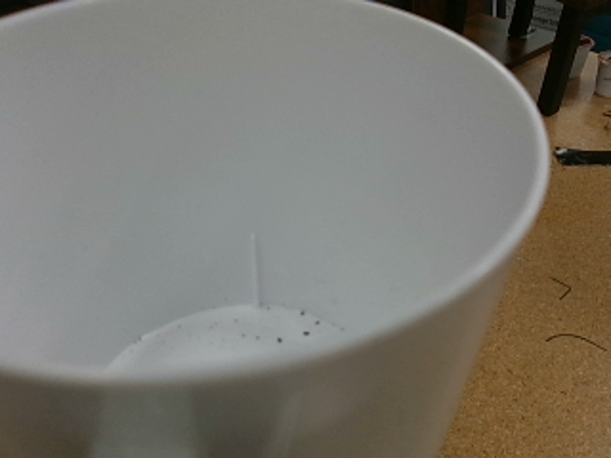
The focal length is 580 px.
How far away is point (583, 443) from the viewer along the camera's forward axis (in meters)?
0.356

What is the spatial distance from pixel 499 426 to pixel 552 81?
1.481 ft

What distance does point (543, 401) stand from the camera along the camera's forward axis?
0.381 meters

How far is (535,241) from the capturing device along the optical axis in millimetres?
511

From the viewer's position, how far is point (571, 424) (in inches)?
14.42

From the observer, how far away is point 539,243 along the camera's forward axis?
1.668ft

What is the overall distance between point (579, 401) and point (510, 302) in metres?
0.093

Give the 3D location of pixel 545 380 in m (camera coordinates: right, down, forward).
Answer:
(0.154, 0.102, 0.394)

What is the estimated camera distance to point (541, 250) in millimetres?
500

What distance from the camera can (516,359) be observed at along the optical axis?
1.341 feet

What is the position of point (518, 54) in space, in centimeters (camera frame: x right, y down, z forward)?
(28.5, -24.4, 82.5)

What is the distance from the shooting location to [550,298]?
17.91 inches

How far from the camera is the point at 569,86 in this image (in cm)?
75.5

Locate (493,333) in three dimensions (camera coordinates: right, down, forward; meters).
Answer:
(0.130, 0.076, 0.428)
